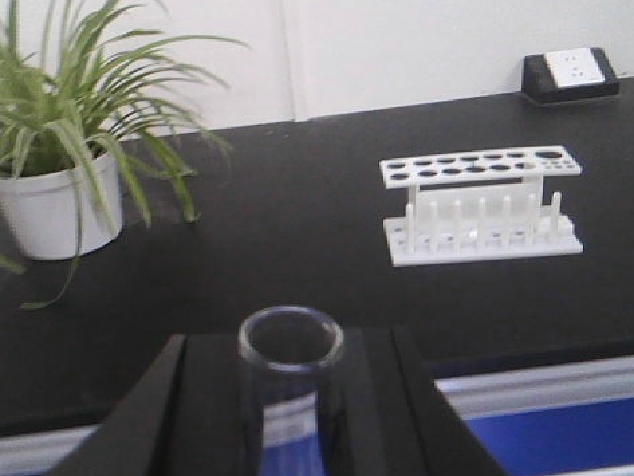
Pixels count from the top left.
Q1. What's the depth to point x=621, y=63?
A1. 1.308 meters

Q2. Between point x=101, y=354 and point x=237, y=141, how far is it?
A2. 0.592 meters

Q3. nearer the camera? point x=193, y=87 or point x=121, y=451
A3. Point x=121, y=451

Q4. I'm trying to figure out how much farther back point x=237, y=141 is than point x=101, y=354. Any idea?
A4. 0.506 meters

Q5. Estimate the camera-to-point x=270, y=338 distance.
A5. 0.106 meters

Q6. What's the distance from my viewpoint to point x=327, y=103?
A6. 1.266 meters

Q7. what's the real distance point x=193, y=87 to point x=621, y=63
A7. 0.825 meters

